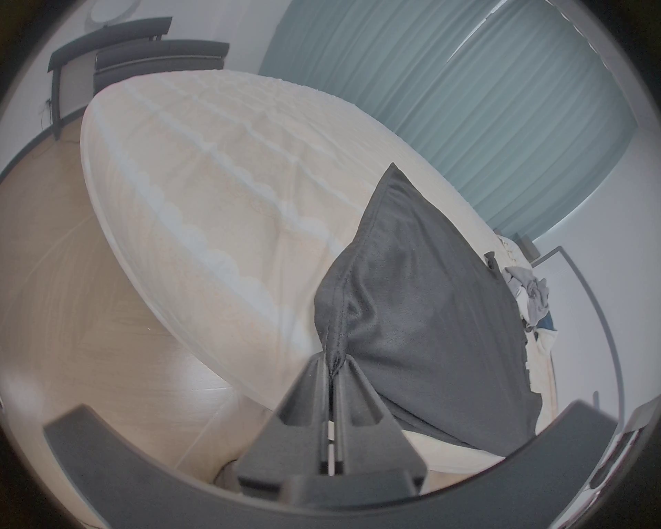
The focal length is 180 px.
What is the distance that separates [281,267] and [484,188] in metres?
1.837

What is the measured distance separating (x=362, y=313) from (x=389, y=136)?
96.0 cm

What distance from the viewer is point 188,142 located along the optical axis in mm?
133

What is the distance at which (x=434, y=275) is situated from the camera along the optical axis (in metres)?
0.212

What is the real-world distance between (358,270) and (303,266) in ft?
0.146

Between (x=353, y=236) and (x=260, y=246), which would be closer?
(x=260, y=246)

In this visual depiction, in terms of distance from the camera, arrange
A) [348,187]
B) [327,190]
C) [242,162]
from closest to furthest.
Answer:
[242,162]
[327,190]
[348,187]

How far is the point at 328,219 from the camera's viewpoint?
167 mm

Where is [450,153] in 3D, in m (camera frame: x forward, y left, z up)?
(1.138, -0.988, 0.905)

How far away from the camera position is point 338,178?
0.728 feet

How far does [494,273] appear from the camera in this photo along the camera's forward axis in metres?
0.369

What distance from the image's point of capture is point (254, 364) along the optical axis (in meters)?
0.099

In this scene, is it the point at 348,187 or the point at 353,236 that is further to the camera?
the point at 348,187

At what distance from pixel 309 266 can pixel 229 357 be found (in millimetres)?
83

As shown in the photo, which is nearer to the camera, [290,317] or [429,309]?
[290,317]

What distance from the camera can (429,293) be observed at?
0.187 meters

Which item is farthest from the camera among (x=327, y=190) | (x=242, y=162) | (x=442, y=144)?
(x=442, y=144)

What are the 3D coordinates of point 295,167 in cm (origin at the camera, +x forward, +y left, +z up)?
(18.9, 3.9, 11.2)

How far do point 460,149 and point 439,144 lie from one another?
18.5 cm

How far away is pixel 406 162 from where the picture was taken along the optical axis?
1.768 feet

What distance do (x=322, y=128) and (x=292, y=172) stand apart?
0.222 metres

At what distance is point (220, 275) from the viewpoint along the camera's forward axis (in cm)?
10.2

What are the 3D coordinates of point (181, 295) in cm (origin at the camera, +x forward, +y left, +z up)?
(9.6, 9.7, -2.0)
